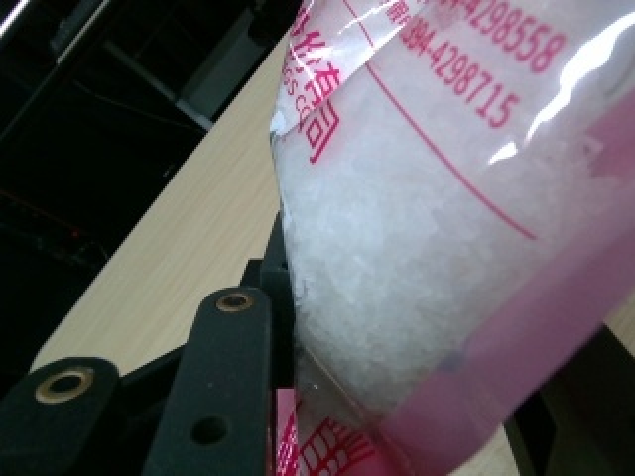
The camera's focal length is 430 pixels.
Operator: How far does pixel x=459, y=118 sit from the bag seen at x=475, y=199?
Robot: 1.3cm
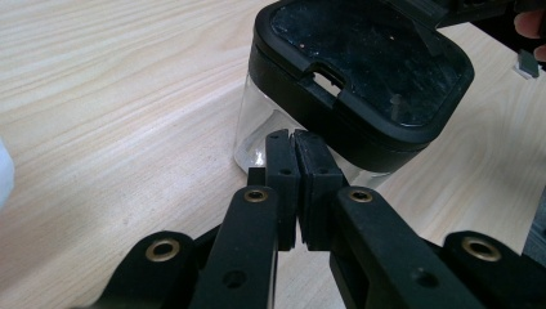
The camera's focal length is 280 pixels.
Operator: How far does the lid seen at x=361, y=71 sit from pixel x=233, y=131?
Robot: 10.1cm
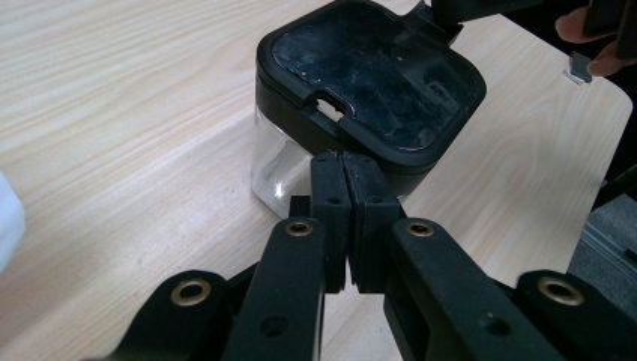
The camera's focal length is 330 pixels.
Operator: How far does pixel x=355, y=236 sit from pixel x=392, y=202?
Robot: 1.3cm
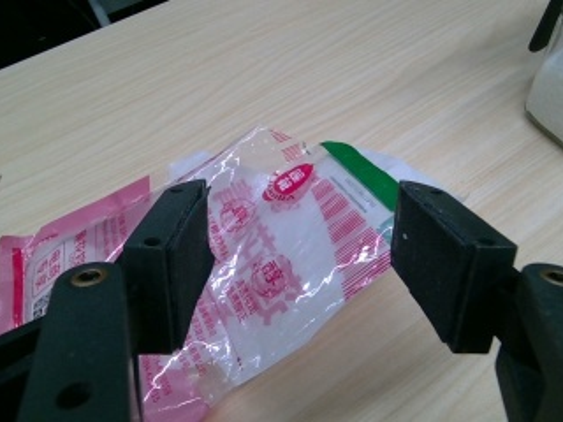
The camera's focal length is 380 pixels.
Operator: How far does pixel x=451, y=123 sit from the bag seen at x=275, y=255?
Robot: 17.4cm
